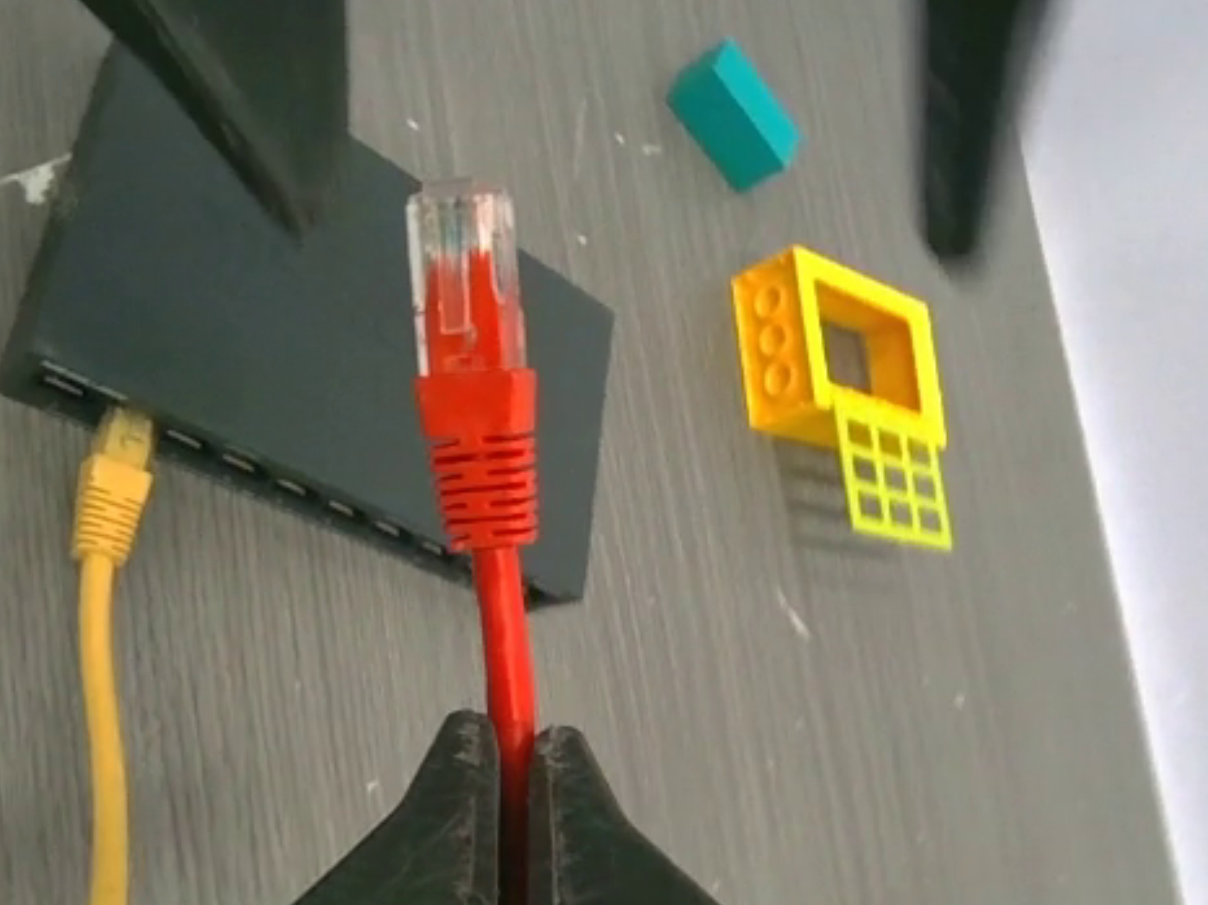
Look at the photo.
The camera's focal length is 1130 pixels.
Longest side of the blue brick located at (727, 105) — how long?
1. 3.7 cm 2. 5.3 cm
2

the blue brick located at (727, 105) broader than 5.2 cm
1. Yes 2. No
2

What is the distance between the camera and the yellow plug located at (115, 468)?
1. 24.0 cm 2. 12.4 cm
1

How far is the yellow plug located at (115, 468) away from the blue brick located at (727, 105)?
1. 8.9 cm 2. 16.3 cm 3. 30.1 cm 4. 55.4 cm
3

